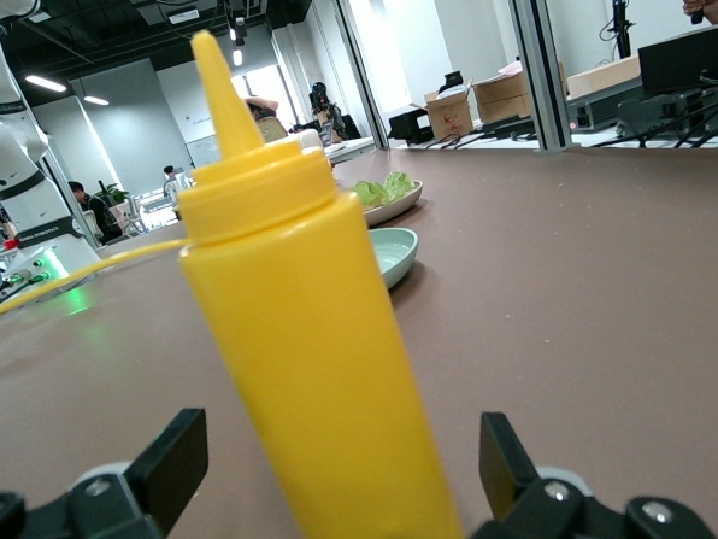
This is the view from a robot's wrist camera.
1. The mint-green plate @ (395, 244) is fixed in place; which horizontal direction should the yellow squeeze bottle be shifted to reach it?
right
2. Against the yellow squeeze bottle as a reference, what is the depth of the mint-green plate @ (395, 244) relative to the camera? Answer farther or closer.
farther
